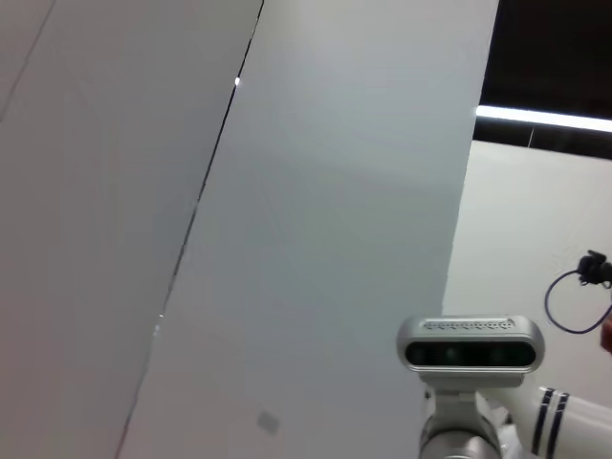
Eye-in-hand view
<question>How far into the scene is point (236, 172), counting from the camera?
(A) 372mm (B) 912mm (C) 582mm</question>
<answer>B</answer>
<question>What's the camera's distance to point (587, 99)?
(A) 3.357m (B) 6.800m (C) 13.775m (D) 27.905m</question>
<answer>A</answer>
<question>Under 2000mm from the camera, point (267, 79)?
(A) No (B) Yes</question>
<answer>B</answer>
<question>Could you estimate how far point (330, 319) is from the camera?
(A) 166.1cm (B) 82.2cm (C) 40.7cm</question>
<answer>B</answer>
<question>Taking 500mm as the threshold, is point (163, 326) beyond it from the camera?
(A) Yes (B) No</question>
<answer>A</answer>
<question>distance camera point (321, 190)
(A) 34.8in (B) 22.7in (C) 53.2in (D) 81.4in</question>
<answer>A</answer>
